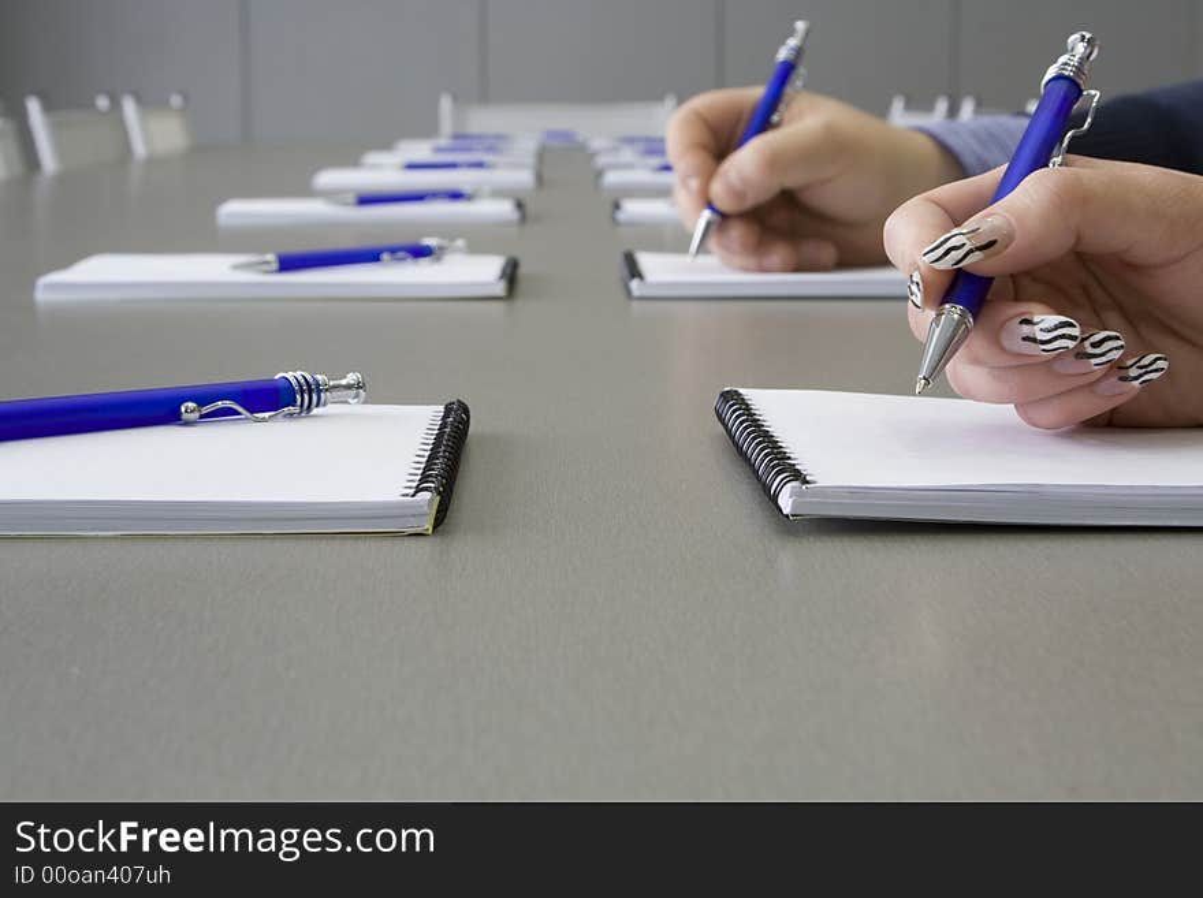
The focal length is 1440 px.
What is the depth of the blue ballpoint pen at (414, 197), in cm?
139.7
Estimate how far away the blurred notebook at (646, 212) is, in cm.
137.6
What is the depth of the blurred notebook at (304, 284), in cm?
91.0
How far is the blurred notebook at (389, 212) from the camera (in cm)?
136.4
